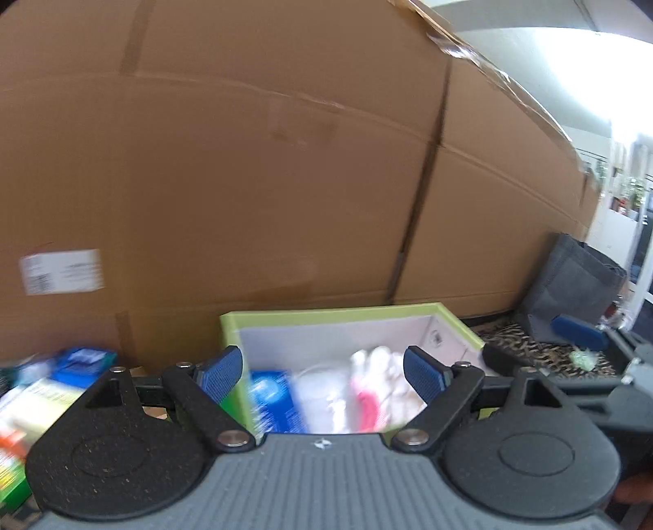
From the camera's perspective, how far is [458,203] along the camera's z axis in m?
0.381

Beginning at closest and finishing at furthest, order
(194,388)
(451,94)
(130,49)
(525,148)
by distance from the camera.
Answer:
(194,388) → (130,49) → (451,94) → (525,148)

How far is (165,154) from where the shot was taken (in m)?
0.210

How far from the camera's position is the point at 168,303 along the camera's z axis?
10.52 inches

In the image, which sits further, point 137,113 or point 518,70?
point 518,70

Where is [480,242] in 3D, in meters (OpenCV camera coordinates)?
(0.252, -0.055, 0.446)

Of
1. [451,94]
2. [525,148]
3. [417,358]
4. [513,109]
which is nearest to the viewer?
[417,358]

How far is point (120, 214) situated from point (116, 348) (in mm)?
141

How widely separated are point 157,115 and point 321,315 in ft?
0.859

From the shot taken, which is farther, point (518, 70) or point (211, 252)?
point (518, 70)

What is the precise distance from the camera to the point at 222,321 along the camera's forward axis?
301 mm

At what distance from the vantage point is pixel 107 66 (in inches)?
5.85

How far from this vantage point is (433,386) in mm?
105

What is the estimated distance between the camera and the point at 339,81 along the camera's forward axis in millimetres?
244

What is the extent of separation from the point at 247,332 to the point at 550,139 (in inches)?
24.55

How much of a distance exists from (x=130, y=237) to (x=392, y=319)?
310 mm

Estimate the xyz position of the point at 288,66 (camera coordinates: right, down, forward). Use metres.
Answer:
(-0.032, -0.184, 0.219)

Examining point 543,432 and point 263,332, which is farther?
point 263,332

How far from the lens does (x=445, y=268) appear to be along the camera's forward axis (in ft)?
1.416

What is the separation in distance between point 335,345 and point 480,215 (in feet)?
0.962

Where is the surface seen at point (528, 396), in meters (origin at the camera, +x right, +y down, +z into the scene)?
(0.067, 0.040, 0.078)

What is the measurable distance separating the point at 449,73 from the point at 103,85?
361 millimetres

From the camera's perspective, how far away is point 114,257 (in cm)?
22.3
